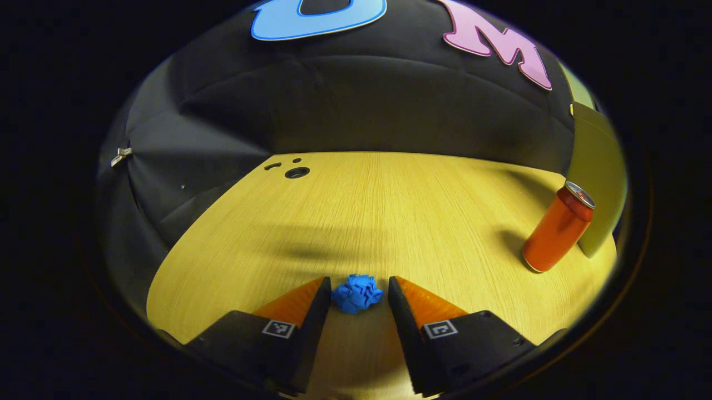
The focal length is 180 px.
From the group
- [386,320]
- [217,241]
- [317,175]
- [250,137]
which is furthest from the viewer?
[250,137]

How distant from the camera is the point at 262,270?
0.529ft

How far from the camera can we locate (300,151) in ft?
1.42

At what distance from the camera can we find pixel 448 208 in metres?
0.24

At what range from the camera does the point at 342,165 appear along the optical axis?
0.37 m

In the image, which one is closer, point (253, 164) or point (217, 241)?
point (217, 241)

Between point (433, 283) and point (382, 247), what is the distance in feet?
0.23

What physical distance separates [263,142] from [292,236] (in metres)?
0.34

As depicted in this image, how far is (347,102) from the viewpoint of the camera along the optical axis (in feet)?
1.02

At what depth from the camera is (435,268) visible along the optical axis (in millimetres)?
158

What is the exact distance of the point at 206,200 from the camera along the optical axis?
396mm

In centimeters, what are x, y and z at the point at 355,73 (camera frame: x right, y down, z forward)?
(-0.1, -28.8, 25.3)

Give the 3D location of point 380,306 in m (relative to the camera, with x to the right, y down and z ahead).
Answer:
(0.020, 0.095, 0.125)

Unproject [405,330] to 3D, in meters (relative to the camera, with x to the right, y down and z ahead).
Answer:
(0.027, 0.077, 0.071)

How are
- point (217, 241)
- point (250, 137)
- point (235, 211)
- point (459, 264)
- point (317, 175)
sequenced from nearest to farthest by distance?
point (459, 264) < point (217, 241) < point (235, 211) < point (317, 175) < point (250, 137)

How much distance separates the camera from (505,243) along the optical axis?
17.3 cm

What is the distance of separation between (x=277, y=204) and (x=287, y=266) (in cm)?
12.9

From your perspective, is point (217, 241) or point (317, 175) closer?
point (217, 241)

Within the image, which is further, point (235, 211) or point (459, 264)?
point (235, 211)

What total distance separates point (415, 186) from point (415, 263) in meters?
0.17

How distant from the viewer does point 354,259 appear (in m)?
0.17

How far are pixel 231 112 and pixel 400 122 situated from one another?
40.8 cm

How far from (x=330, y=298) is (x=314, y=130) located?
38.2 cm
